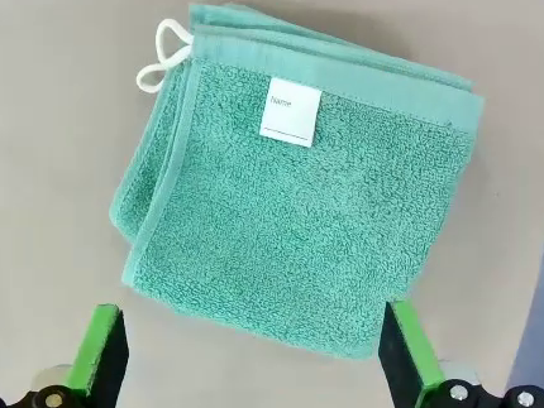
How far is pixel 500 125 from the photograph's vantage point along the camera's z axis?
10.70 inches

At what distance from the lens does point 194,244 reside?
27.3 cm

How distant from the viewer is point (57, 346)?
0.386 meters

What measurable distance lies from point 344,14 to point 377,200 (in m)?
0.125

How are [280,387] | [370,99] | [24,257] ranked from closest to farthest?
[370,99], [280,387], [24,257]

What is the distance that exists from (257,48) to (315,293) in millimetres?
147

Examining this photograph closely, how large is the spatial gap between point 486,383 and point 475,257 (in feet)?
0.341

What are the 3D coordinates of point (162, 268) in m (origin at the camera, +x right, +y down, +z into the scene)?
(-0.066, 0.039, 0.271)

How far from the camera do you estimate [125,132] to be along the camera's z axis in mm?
326

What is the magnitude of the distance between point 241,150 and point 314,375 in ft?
0.598

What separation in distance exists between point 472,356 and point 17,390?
448 mm

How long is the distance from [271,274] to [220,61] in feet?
0.425

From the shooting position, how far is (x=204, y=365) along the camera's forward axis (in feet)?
1.152

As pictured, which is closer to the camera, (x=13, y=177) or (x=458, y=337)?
(x=458, y=337)

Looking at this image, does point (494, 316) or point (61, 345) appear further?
point (61, 345)

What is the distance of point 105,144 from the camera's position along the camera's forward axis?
1.089ft

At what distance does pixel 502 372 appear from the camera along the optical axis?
0.301 meters

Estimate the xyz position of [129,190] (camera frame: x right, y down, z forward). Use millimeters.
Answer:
(-90, -9, 280)

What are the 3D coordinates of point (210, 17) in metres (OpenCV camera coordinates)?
(-0.036, -0.114, 0.262)

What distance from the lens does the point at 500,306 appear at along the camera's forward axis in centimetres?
29.3

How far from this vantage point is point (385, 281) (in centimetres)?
26.3

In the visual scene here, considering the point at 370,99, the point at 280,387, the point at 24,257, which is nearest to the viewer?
the point at 370,99
